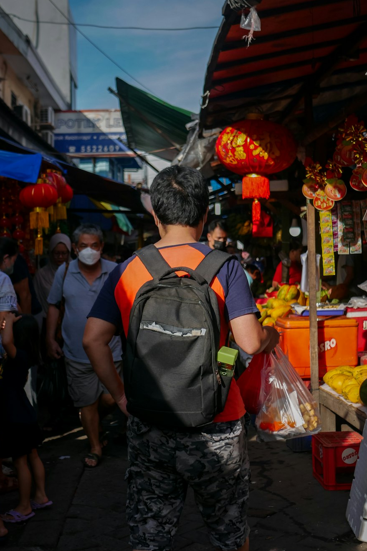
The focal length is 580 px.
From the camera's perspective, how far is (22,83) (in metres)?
17.2

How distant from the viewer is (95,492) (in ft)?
14.8

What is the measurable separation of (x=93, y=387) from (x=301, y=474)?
1.95 meters

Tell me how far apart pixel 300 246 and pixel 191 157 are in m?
2.03

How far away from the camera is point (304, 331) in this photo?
5725mm

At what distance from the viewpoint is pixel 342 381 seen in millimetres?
5143

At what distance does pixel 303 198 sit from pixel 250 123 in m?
2.24

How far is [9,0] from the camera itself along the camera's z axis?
24214 millimetres

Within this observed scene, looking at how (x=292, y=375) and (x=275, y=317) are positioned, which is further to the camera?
(x=275, y=317)

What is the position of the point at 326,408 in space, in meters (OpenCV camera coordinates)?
(1.33, 1.23, 5.41)

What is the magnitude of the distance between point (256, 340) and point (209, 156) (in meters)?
6.01

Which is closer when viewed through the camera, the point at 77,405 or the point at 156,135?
the point at 77,405

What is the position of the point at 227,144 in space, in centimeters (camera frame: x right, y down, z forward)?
(44, -130, 582)

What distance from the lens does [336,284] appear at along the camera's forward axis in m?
7.05

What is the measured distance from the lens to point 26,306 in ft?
18.2

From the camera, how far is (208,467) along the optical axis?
7.03 feet

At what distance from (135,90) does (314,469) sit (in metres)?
8.36

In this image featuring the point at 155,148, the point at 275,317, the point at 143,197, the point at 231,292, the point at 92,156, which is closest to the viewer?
the point at 231,292

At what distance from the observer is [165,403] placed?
6.76 feet

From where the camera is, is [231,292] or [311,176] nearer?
[231,292]

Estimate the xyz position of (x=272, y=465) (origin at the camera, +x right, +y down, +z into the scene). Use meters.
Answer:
(0.76, 1.63, 5.00)

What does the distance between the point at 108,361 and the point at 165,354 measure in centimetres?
45

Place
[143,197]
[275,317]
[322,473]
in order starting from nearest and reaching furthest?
1. [322,473]
2. [275,317]
3. [143,197]
